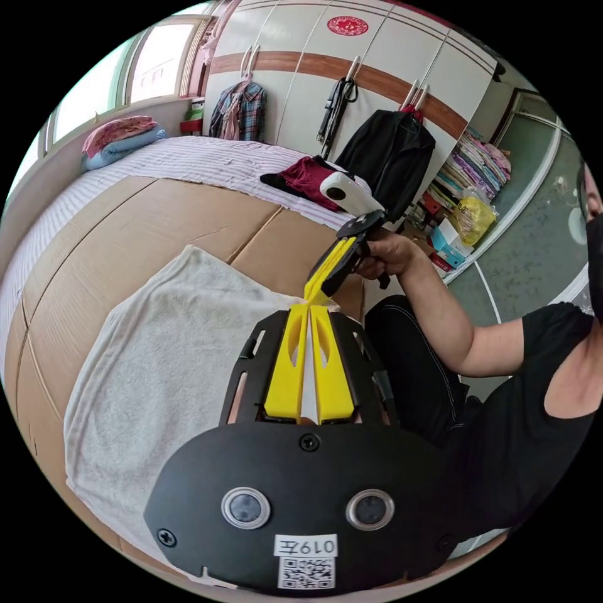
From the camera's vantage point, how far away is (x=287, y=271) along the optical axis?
487 mm

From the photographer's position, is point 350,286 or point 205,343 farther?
point 350,286

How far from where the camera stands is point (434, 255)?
228.3 cm

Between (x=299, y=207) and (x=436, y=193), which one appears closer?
(x=299, y=207)

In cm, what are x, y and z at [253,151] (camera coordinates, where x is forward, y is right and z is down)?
(103.3, -39.6, -120.6)

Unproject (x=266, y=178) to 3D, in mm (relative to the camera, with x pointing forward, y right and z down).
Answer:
(756, -195, -652)

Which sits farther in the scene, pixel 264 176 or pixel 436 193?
pixel 436 193

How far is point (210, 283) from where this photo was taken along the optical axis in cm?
39.1

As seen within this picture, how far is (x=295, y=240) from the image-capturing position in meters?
0.562

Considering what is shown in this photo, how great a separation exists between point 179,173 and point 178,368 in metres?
1.095

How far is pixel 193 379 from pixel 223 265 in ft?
0.916

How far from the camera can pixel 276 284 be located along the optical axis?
454mm

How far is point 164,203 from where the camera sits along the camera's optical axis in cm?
50.4

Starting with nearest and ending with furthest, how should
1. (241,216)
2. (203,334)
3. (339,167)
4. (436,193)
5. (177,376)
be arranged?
(177,376) < (203,334) < (241,216) < (339,167) < (436,193)

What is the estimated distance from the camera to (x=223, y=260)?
17.60 inches

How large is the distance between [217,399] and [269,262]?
1.198 feet

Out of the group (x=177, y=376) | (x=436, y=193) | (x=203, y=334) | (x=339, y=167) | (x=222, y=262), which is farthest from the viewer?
(x=436, y=193)

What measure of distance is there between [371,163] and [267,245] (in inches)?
83.27

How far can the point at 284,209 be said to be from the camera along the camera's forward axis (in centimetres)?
63.6

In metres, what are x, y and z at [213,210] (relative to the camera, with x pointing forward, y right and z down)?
(0.535, -0.328, -0.344)

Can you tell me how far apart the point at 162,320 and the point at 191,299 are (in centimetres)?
8.0

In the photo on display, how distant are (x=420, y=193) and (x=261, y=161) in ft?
7.191

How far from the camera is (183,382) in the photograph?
0.269 meters
